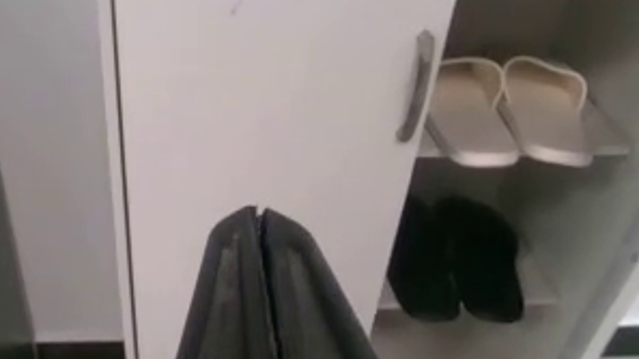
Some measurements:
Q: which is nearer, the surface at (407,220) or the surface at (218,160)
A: The surface at (218,160)
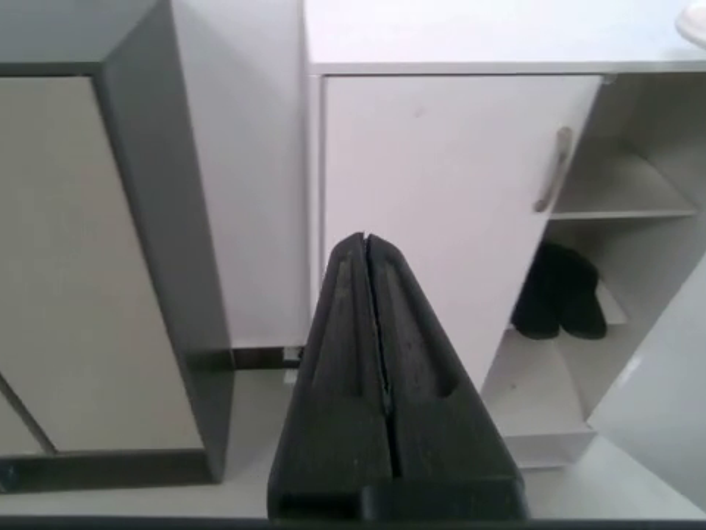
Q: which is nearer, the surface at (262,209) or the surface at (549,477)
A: The surface at (262,209)
